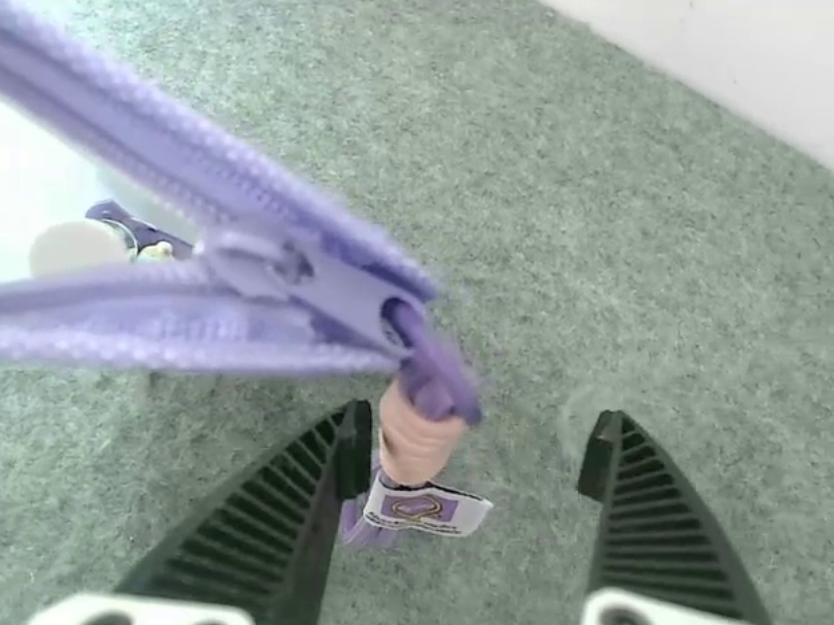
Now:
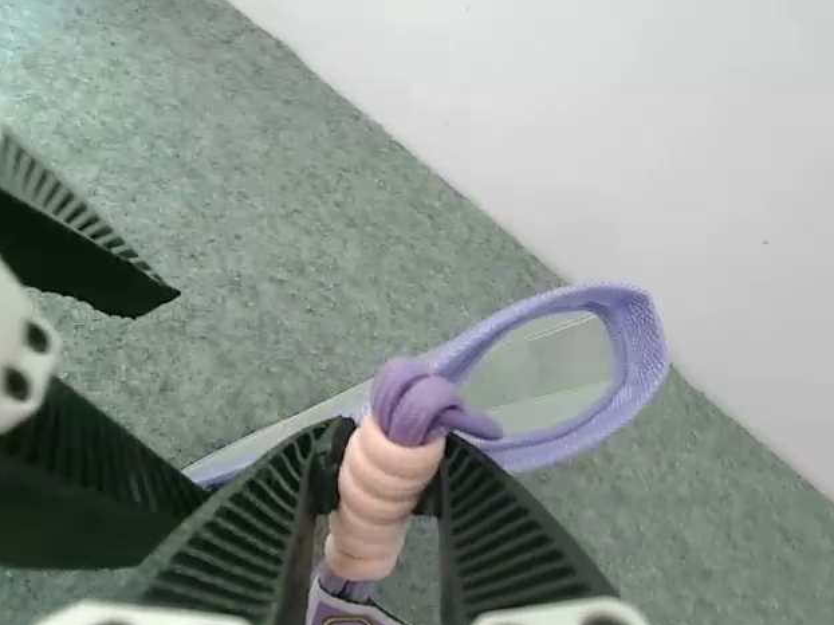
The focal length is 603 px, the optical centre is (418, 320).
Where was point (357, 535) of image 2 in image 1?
moved
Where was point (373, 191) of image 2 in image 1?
[588, 123]
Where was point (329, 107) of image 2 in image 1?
[512, 15]
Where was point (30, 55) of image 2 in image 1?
[150, 35]
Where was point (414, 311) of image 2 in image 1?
[673, 298]
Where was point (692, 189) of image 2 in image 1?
out of view
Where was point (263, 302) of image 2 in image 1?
[458, 316]
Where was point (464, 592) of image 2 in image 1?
on the gripper
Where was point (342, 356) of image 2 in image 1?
[576, 382]
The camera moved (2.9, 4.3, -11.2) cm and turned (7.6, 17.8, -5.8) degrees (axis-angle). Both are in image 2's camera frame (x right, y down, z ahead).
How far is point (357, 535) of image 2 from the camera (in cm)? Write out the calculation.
Same point in image 1: it moved, so can't triangulate
Depth by eye ≈ 11.8 cm
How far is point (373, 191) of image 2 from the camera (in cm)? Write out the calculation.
Same point in image 1: (588, 123)
Lens distortion: small
Without the rotation = (588, 123) rotated by (-7.6, -17.8, 5.8) degrees = (408, 222)
Disparity in x = 408 − 373 = 35 px
Pixels from centre = 408 − 418 = -10 px
Depth = (focal length × move right − pixels from centre × move ahead) ÷ disparity = (603 × 2.9 − (-10) × (-11.2)) ÷ 35 = (1748.7 − 112) ÷ 35 = 1636.7 ÷ 35 = 46.8 cm
